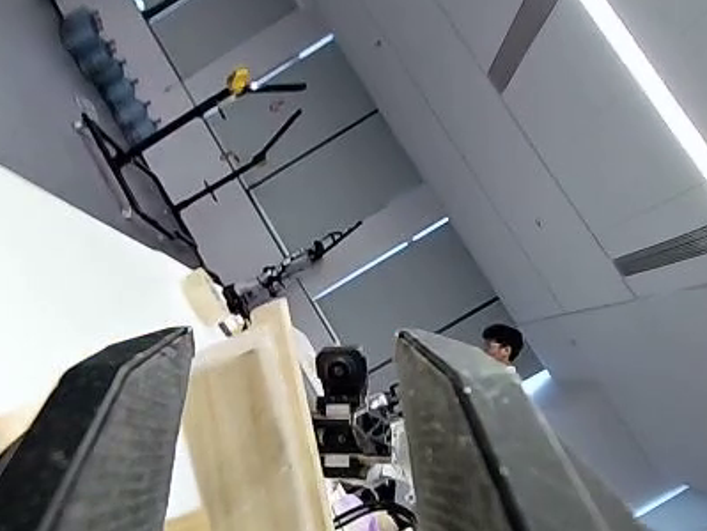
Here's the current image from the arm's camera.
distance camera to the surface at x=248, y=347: 155mm
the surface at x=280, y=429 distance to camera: 152mm
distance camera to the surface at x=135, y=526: 67mm
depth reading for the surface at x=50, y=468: 56mm
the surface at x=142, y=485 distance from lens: 70mm
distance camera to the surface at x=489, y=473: 60mm
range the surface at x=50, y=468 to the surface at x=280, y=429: 100mm
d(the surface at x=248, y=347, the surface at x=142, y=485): 85mm
